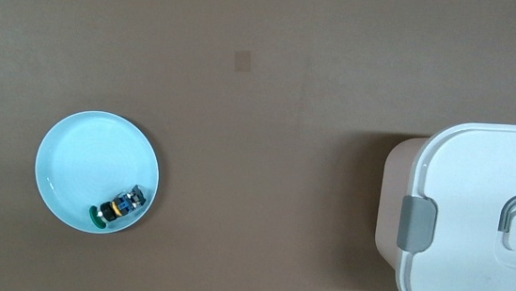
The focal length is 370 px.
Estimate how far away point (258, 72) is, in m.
0.538
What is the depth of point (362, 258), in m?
0.583
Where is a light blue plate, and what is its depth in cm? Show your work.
Pixel: (93, 156)
Edges: (36, 172), (158, 172)
Apparent span = 158 - 36 = 122 px
Actual span ≈ 18.5 cm
Depth = focal length * actual span / apparent span = 370 * 18.5 / 122 = 56.1 cm
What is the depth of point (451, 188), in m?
0.410
